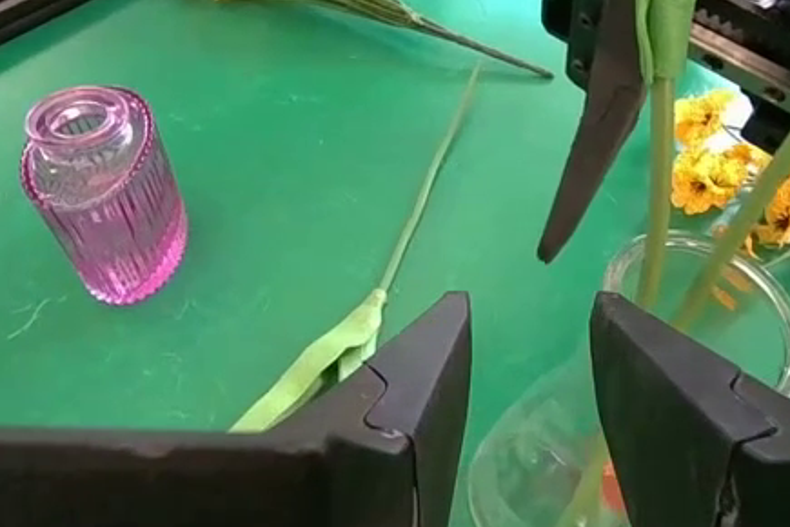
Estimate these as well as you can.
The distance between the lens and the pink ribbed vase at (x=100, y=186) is 0.22 meters.
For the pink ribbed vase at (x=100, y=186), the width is 0.05 meters.
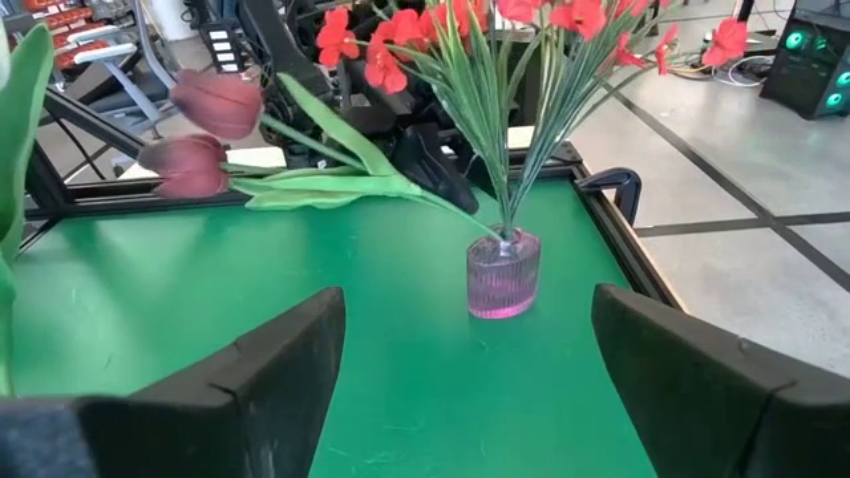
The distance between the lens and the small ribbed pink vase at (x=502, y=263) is 0.37 meters.
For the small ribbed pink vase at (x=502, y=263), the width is 0.06 meters.
